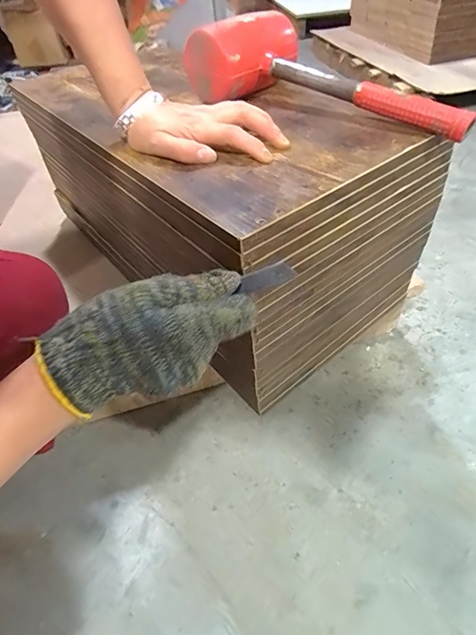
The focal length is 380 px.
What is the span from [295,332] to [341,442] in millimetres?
272

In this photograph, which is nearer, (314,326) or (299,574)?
(314,326)

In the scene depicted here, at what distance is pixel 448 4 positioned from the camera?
1.351 m

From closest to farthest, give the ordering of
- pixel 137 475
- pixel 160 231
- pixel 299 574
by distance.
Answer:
pixel 160 231 < pixel 299 574 < pixel 137 475

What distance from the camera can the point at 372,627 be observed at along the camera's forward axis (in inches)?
16.68

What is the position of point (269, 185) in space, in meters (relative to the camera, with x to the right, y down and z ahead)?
(0.025, -0.108, 0.304)

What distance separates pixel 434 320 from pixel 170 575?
58.5 cm

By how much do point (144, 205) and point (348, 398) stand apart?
428 mm

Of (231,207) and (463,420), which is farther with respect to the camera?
(463,420)

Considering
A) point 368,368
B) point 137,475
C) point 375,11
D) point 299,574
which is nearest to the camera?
point 299,574

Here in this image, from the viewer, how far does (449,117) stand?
324 millimetres

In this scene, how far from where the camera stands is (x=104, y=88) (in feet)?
1.146

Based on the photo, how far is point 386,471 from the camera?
52.8 centimetres

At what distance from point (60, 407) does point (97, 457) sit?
0.399 meters

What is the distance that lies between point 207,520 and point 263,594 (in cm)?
10.4

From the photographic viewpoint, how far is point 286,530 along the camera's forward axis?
0.494 m

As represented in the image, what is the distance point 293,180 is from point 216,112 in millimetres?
113

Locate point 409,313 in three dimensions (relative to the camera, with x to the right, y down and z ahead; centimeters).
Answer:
(32.3, -0.9, 71.8)

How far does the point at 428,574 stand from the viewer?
1.485 ft

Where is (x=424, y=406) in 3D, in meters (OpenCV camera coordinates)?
(0.284, 0.135, 0.587)

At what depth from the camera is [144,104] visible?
35.9 cm

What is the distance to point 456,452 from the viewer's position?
538 mm

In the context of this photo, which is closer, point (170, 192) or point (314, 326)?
point (170, 192)
